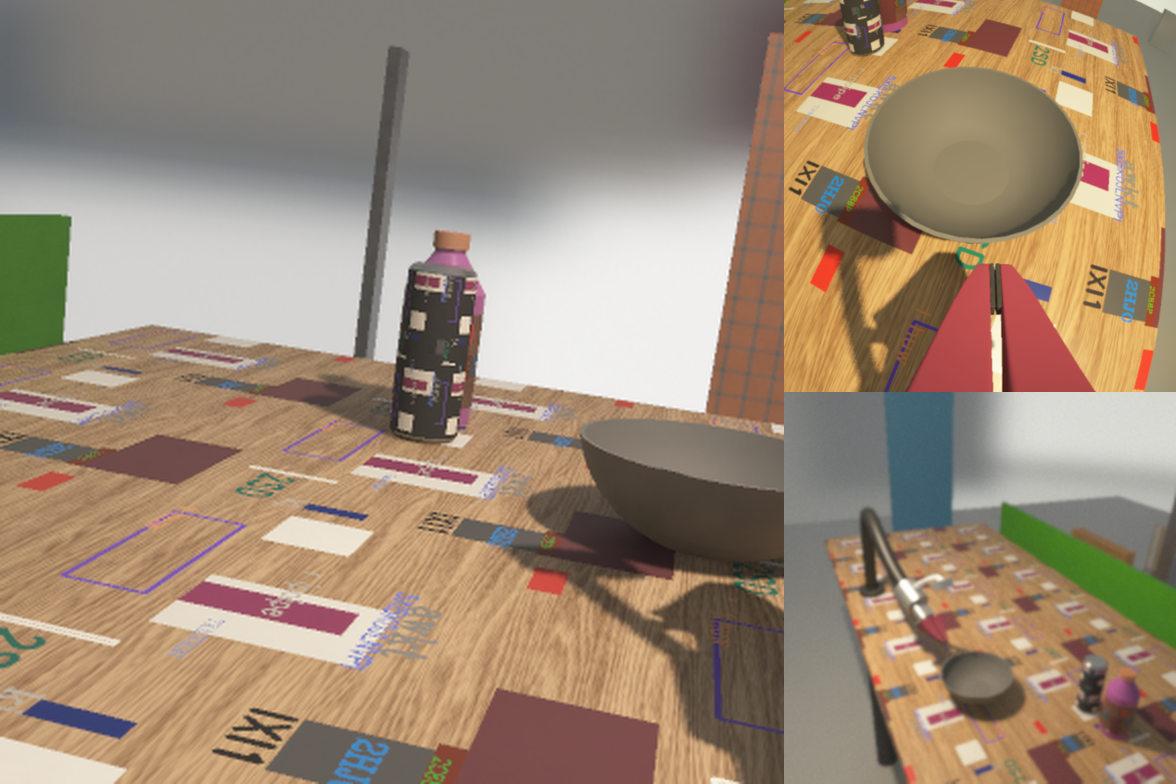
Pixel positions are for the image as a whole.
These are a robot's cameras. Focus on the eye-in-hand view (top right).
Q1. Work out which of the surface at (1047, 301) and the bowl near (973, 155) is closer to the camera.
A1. The surface at (1047, 301) is nearer.

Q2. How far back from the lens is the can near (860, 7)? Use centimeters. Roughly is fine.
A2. Around 26 centimeters.

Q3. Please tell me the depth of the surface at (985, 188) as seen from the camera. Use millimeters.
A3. The depth is 247 millimeters.

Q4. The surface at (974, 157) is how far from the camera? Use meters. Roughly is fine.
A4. The depth is 0.26 meters.

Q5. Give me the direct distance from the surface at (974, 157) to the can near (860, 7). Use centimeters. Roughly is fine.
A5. Just about 24 centimeters.

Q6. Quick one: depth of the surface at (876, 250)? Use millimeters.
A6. 213 millimeters from the camera.

